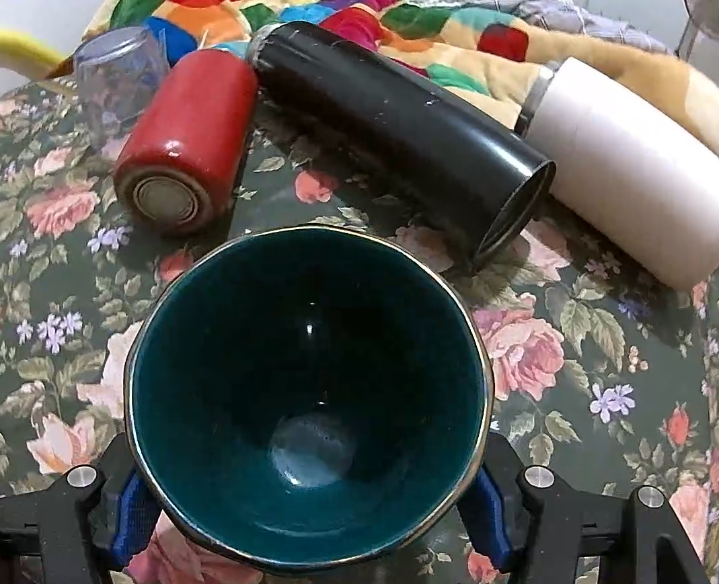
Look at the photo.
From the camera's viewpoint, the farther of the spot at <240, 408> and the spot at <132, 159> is the spot at <132, 159>.
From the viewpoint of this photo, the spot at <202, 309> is 9 cm away.
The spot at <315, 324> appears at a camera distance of 11 cm.
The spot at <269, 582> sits 12 cm from the camera.
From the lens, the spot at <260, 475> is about 11 cm away.
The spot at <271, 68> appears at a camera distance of 22 cm.
